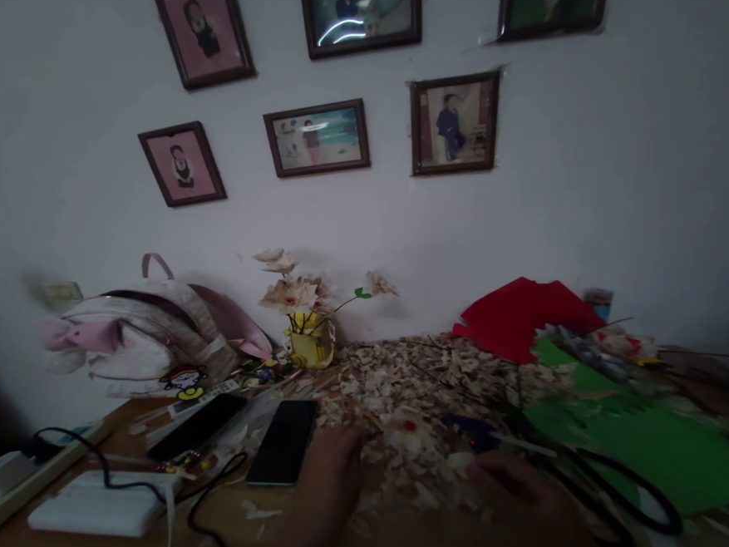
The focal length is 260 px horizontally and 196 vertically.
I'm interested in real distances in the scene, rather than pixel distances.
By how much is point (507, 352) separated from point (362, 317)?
0.334 meters

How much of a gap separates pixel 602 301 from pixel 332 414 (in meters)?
0.622

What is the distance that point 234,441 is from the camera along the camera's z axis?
0.396 m

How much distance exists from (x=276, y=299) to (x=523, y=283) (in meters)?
0.532

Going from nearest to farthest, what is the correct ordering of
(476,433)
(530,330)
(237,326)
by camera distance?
(476,433)
(530,330)
(237,326)

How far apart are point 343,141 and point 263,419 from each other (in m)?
0.709

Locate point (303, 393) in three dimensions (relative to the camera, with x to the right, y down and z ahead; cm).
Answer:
(-12.4, 32.0, 50.8)

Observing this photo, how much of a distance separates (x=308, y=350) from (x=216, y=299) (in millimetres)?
303

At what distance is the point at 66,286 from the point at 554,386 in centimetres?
125.2

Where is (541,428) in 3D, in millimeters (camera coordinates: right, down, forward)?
(260, 305, 393)

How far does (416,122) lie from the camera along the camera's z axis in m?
0.509

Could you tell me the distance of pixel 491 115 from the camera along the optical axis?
0.499 m

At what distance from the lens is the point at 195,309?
0.524 metres

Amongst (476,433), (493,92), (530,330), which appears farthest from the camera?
(530,330)

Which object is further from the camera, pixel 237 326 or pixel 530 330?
pixel 237 326

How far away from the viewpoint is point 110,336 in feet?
1.301

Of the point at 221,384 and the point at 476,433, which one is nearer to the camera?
the point at 476,433

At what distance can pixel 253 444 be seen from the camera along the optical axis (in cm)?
38.3

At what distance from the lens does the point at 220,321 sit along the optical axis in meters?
0.658

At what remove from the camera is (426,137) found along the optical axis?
51.9 cm

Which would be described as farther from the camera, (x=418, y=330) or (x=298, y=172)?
(x=418, y=330)

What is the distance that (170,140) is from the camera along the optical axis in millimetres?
555

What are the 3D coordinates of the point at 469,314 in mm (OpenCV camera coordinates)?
(241, 128, 612)
